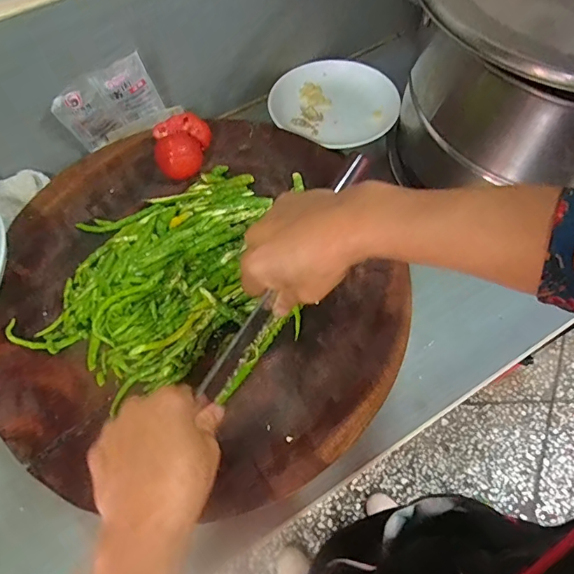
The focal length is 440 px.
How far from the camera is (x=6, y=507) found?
402 mm

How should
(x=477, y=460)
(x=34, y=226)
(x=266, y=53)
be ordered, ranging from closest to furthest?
(x=34, y=226), (x=266, y=53), (x=477, y=460)

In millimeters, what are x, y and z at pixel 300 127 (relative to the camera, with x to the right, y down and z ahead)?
(18, -210, 577)

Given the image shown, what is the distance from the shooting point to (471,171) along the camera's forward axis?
45.8cm

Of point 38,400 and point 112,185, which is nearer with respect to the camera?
point 38,400

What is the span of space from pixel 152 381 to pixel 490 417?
104.6 centimetres

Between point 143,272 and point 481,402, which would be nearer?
point 143,272

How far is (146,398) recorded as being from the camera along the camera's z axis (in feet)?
0.94

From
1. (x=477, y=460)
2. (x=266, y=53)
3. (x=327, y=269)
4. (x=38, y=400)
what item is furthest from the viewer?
(x=477, y=460)

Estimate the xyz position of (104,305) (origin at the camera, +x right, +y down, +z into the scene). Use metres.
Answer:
(-0.179, 0.018, 0.433)

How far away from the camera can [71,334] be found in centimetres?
42.9

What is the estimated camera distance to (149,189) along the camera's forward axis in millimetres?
508

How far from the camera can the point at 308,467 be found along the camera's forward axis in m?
0.39

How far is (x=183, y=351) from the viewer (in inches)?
16.81

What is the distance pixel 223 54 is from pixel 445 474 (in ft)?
3.52

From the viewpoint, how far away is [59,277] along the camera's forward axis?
1.511ft

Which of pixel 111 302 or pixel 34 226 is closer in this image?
pixel 111 302

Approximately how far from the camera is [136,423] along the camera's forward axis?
0.28 metres

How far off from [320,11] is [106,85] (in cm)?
28.9

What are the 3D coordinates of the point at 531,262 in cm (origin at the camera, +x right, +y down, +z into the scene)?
(14.7, -1.5, 26.5)

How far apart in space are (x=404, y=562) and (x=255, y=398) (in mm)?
194

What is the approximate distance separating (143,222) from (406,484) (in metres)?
0.97

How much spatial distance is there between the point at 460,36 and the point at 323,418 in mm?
348
